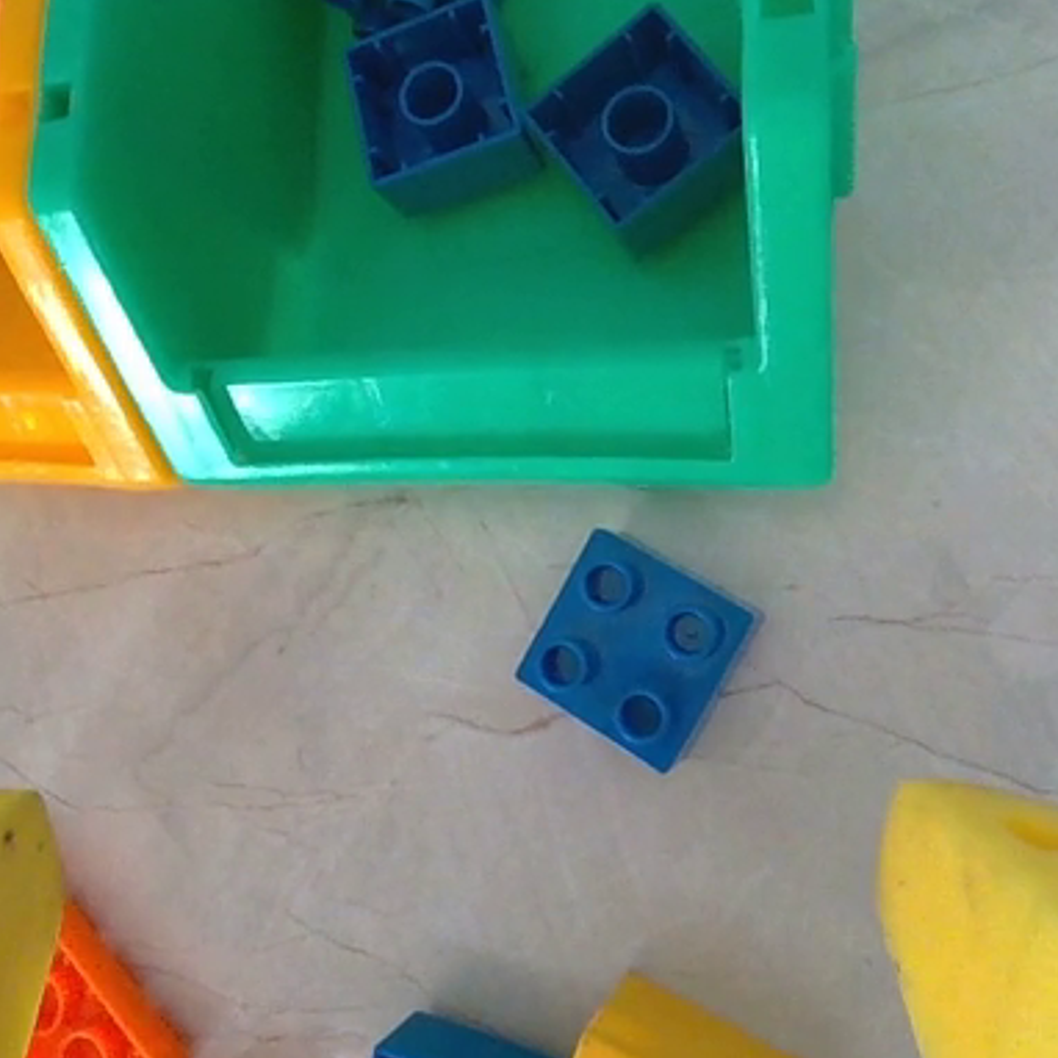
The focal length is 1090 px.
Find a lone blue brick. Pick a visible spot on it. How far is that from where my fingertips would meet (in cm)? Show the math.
Where the fingertips would meet: pixel (464, 843), depth: about 9.3 cm
Lone blue brick: pixel (635, 646), depth: about 18.8 cm
Ahead = object depth - fingertip depth = 18.8 - 9.3 = 9.5 cm
Right of the fingertips: about 3.1 cm
Down from the fingertips: about 0.2 cm
Distance = sqrt(ahead^2 + right^2 + down^2) = sqrt(9.5^2 + 3.1^2 + 0.2^2) = 10.0 cm
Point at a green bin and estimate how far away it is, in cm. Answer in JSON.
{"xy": [488, 416], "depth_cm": 18.4}
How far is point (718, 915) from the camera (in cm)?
19.5
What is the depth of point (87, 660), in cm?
25.3
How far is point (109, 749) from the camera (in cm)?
24.8
